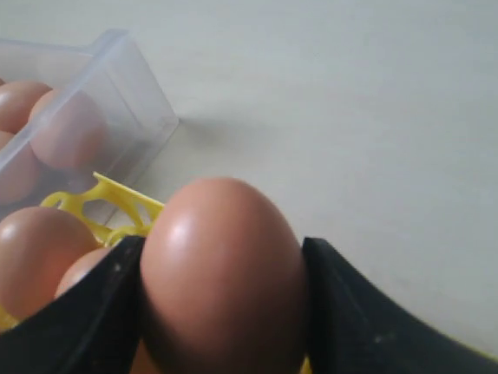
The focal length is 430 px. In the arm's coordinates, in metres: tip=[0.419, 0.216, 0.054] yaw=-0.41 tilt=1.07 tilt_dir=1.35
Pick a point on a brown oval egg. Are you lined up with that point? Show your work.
Brown oval egg: pixel (68, 140)
Where the gripper would land if it went straight down: (226, 266)
Error right in the picture ≈ -0.096 m
Error up in the picture ≈ 0.096 m
Picture right, in the arm's axes = (cos(yaw), sin(yaw)) = (cos(-0.41), sin(-0.41)) = (0.917, -0.399)
Picture up, in the arm's axes = (-sin(yaw), cos(yaw)) = (0.399, 0.917)
Move = error right × picture right + error up × picture up = -0.096 × (0.917, -0.399) + 0.096 × (0.399, 0.917) = (-0.050, 0.126) m
Target = tip + move = (0.419, 0.216) + (-0.050, 0.126) = (0.369, 0.342) m
Distance to move = √((-0.050)² + 0.126²) = 0.136 m
Lined up (within 0.02 m)? 0.136 ≥ 0.02, so no
